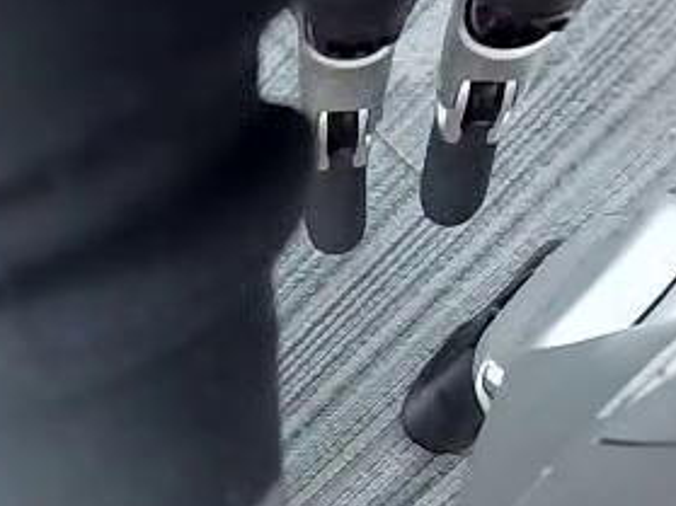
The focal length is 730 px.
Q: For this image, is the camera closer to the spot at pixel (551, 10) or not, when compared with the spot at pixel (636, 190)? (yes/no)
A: Yes
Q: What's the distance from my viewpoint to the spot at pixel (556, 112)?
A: Maybe 0.61 meters.
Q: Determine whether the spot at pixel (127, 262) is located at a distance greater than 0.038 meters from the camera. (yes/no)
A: Yes
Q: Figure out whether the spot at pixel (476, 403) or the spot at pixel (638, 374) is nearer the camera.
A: It's the spot at pixel (638, 374).
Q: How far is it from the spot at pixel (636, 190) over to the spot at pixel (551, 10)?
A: approx 0.48 meters
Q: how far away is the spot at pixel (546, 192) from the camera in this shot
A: I'd estimate 0.60 meters.
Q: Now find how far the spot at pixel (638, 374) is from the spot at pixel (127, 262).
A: I'd say 0.16 meters.
